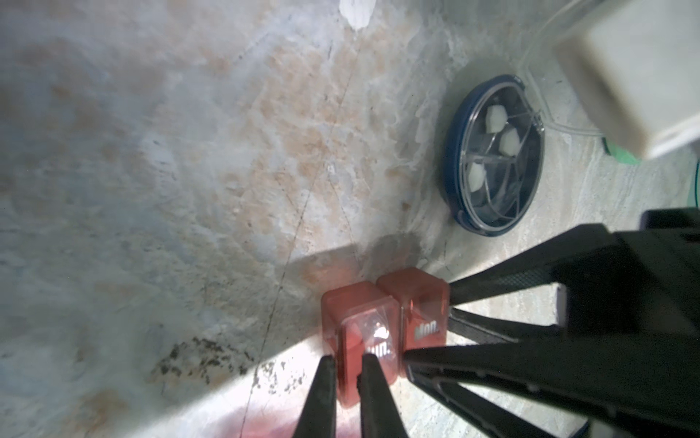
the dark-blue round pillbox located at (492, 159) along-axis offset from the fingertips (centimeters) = 6.8
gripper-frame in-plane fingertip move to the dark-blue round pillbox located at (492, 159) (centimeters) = right by 7.8 and up by 5.7
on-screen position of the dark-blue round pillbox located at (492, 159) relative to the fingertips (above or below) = above
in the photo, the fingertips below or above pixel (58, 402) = above
